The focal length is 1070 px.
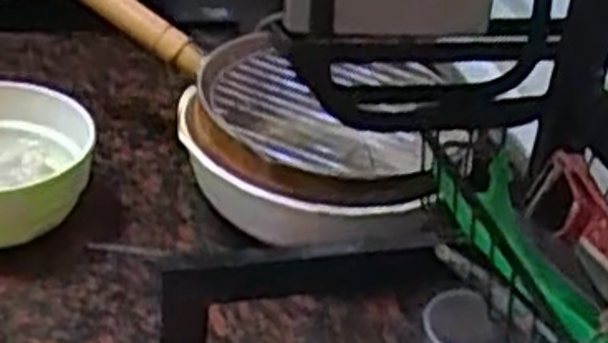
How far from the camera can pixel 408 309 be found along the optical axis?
778 millimetres

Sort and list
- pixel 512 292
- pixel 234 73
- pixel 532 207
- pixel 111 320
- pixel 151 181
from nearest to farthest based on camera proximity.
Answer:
pixel 512 292 < pixel 532 207 < pixel 111 320 < pixel 234 73 < pixel 151 181

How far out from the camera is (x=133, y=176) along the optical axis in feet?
3.09

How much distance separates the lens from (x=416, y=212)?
0.75 meters

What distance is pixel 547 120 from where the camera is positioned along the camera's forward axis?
66.8cm

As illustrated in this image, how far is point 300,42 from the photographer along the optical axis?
58.4 centimetres

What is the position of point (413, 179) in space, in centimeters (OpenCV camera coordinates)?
(7.6, 0.6, 74.9)

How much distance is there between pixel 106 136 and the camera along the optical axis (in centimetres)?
94.8

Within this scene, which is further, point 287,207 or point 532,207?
point 287,207

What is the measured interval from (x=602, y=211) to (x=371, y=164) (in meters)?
0.20

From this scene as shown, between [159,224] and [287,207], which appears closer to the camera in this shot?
[287,207]

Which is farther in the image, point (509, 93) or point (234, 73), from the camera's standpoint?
point (234, 73)

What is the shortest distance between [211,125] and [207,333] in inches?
6.46

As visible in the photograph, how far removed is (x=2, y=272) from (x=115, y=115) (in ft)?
0.79

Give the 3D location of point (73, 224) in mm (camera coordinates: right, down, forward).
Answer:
(-188, 43, 873)

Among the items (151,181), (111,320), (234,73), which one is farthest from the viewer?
(151,181)

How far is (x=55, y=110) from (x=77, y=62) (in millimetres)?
199

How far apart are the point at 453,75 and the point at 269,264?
179 millimetres

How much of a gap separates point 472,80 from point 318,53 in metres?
0.12

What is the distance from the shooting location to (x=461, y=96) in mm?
644

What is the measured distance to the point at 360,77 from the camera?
1.993 ft

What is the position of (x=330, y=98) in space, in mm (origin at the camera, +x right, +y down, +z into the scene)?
(15, -42, 620)

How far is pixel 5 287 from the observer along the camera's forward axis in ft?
2.46
